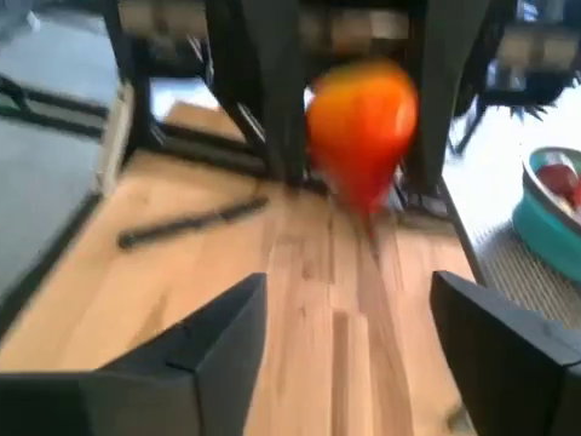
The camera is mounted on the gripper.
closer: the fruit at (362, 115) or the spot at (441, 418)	The fruit at (362, 115)
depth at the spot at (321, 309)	47.9 centimeters
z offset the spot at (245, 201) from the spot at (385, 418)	18.6 centimeters
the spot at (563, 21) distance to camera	14.1 centimeters
